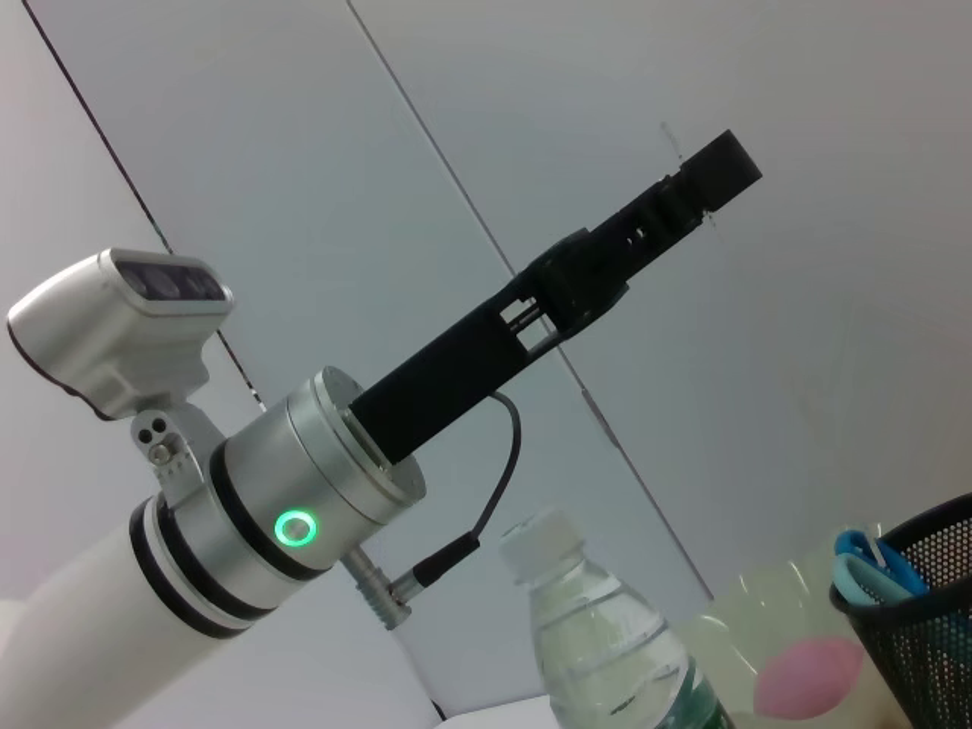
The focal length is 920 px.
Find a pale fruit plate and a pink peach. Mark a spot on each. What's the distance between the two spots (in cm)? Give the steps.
Pale fruit plate: at (746, 608), depth ≈ 57.8 cm
Pink peach: at (804, 678), depth ≈ 42.1 cm
Gap in the image plane ≈ 1.9 cm
Depth gap = 57.8 - 42.1 = 15.7 cm
Total distance = √(gap in the image plane² + depth gap²) = √(1.9² + 15.7²) = 15.8 cm
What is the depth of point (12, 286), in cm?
86.5
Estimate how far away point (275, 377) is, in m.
0.923
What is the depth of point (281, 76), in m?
0.758
